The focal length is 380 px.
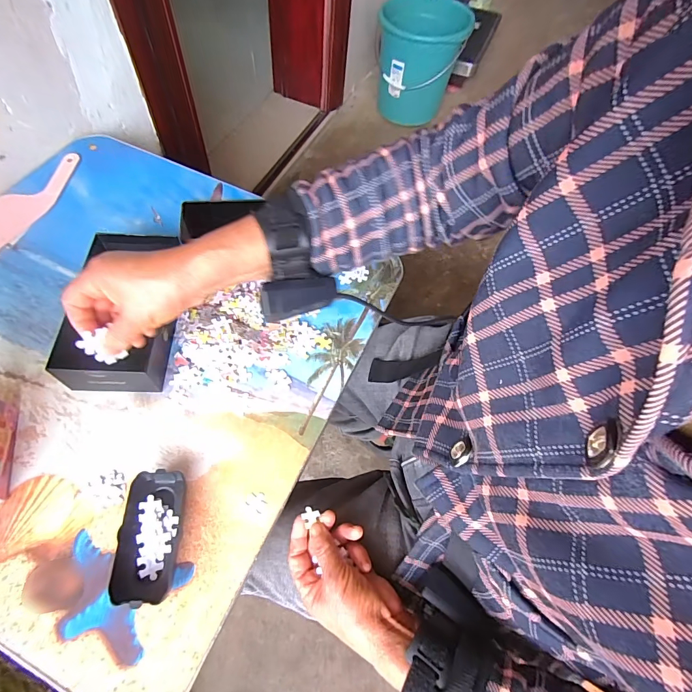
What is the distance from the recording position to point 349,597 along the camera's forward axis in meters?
0.327

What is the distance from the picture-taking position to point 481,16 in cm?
170.2

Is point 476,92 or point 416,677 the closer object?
point 416,677

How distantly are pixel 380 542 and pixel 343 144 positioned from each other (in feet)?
4.673

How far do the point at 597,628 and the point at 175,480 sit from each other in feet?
1.113

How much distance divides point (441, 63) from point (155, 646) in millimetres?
1619

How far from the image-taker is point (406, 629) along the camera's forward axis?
1.051ft

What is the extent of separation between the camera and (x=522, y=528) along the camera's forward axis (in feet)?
0.729

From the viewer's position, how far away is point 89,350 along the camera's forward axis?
32.1 cm

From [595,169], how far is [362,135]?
1.468 m

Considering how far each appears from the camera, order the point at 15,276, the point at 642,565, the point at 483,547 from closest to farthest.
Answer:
the point at 642,565 → the point at 483,547 → the point at 15,276

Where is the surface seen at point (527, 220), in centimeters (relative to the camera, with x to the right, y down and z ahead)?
(10.0, -6.9, 22.1)

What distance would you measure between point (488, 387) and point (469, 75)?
1.776 meters

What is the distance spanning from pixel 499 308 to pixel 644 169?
0.090 meters

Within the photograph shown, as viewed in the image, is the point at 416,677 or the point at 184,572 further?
the point at 184,572

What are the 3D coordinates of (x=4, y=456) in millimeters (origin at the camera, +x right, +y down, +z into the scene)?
(-335, 109, 348)

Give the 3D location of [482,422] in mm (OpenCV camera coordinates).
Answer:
(89, 51, 252)

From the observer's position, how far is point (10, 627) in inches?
11.54

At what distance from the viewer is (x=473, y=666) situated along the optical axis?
0.952 ft

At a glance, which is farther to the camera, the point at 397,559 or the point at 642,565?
the point at 397,559

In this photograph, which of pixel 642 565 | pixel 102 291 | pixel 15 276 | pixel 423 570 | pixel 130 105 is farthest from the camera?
pixel 130 105

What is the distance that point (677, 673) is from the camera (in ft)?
0.490

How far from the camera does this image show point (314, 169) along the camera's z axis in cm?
141.4
